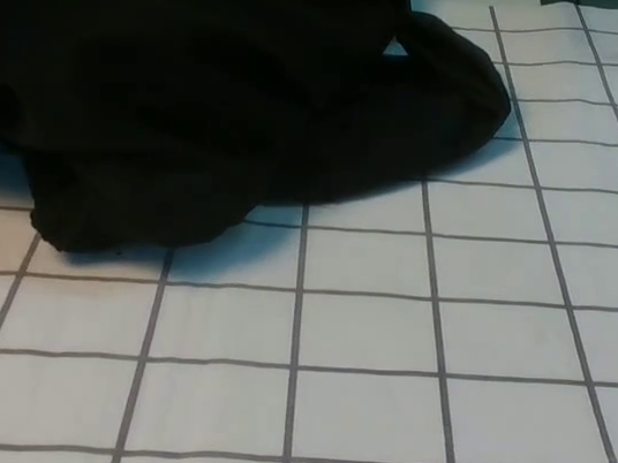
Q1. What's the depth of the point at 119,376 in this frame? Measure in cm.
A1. 32.1 centimeters.

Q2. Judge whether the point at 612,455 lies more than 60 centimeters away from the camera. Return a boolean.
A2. False

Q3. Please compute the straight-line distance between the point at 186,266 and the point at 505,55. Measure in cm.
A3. 24.3 centimeters.

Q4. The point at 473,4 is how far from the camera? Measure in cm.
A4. 59.1 centimeters.

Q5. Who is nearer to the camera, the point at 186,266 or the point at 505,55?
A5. The point at 186,266.

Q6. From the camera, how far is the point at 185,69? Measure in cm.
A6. 34.9 centimeters.

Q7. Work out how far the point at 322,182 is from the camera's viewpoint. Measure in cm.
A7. 40.8 centimeters.

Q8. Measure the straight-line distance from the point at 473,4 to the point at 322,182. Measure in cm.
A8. 23.2 centimeters.

